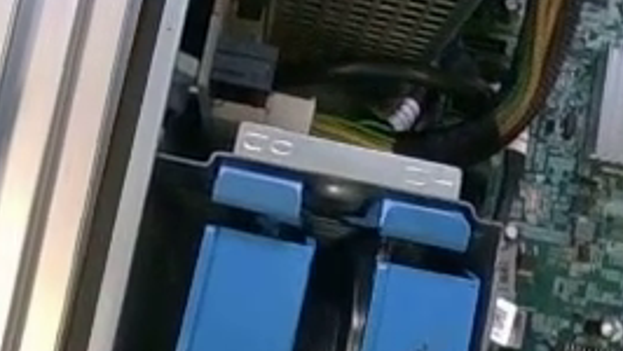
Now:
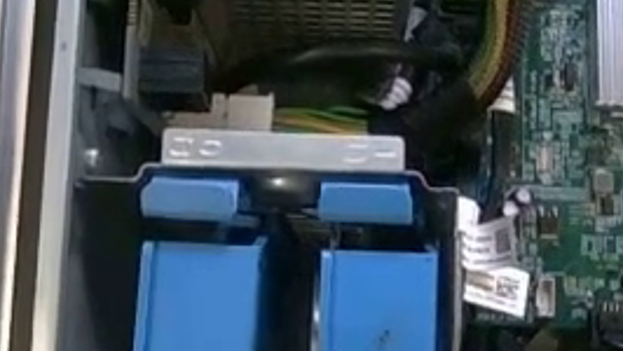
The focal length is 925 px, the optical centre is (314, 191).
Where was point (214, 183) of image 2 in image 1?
[280, 181]
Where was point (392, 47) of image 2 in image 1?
[430, 74]
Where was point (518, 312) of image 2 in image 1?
[502, 341]
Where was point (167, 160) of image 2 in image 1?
[239, 152]
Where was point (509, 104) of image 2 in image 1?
[523, 145]
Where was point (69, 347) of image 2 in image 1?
[125, 315]
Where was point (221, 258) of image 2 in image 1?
[276, 253]
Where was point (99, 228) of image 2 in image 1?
[163, 204]
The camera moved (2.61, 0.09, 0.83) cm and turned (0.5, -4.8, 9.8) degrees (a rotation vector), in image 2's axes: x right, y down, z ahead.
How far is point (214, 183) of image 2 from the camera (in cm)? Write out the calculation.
Same point in image 1: (280, 181)
Lens distortion: small
With the camera's turn undone = (280, 181) rotated by (-0.5, 4.8, -9.8) degrees = (357, 188)
Shift in x = 357 - 214 = 143 px
Pixels from centre = 357 - 314 = 43 px
Depth = (focal length * move right - pixels from centre * move ahead) / shift = (925 * 2.61 - 43 * 0.83) / 143 = (2414.25 - 35.69) / 143 = 2378.56 / 143 = 16.6 cm
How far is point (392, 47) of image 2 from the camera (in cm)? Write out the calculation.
Same point in image 1: (430, 74)
Lens distortion: small
With the camera's turn undone = (430, 74) rotated by (-0.5, 4.8, -9.8) degrees = (488, 56)
Shift in x = 488 - 392 = 96 px
Pixels from centre = 488 - 314 = 174 px
Depth = (focal length * move right - pixels from centre * move ahead) / shift = (925 * 2.61 - 174 * 0.83) / 96 = (2414.25 - 144.42) / 96 = 2269.83 / 96 = 23.6 cm
